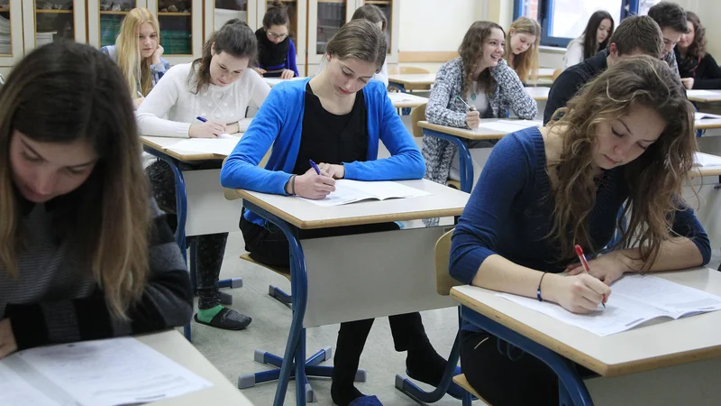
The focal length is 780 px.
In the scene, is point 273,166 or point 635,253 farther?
point 273,166

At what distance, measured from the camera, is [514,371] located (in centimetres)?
152

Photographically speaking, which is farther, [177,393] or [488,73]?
[488,73]

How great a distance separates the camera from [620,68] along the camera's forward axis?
158 cm

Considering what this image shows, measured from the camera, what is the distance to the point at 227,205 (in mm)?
2918

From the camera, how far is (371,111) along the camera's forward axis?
101 inches

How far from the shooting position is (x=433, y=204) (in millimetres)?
2174

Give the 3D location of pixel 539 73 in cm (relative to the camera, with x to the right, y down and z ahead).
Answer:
(155, -112, 680)

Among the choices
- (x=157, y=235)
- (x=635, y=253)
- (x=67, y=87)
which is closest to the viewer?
(x=67, y=87)

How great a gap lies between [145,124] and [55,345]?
2047 mm

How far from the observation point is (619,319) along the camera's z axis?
1359 mm

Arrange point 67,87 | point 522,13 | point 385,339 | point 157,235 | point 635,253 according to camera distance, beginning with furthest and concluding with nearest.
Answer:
point 522,13 > point 385,339 > point 635,253 > point 157,235 > point 67,87

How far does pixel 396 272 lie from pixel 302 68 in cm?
480

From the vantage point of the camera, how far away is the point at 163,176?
300 cm

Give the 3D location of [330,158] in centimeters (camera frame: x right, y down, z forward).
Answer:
(-10, -14, 249)

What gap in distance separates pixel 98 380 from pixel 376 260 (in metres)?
1.15

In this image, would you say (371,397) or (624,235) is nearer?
(624,235)

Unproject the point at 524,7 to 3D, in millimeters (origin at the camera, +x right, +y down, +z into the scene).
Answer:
(1638, -1954, 7855)

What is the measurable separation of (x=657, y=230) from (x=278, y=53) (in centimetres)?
471

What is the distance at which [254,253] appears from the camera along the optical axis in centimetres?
237

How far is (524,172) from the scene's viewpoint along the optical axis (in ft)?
5.37

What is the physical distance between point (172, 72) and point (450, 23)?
494 cm

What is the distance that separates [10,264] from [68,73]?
29 centimetres
